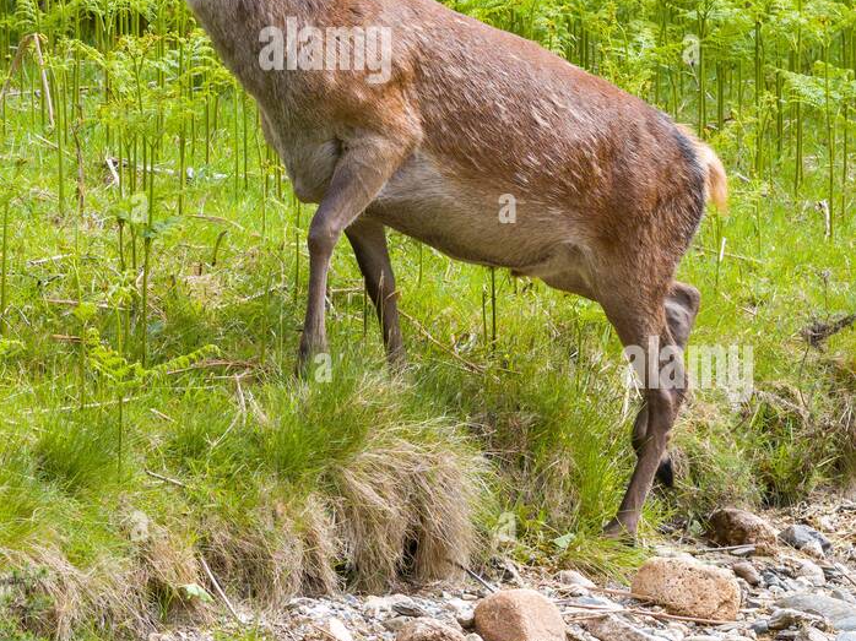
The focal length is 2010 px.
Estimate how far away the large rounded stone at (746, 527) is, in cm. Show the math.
Edges: (706, 524), (777, 533)
Physical size ~ 25.4 cm
Size in pixels = sqrt((777 - 706)**2 + (533 - 524)**2) = 72 px
Depth = focal length * physical size / size in pixels = 2010 * 25.4 / 72 = 709.1 cm
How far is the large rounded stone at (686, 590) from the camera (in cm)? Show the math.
Edges: (632, 576), (741, 604)
Physical size ~ 36.8 cm
Size in pixels = sqrt((741 - 632)**2 + (604 - 576)**2) = 113 px
Depth = focal length * physical size / size in pixels = 2010 * 36.8 / 113 = 654.6 cm
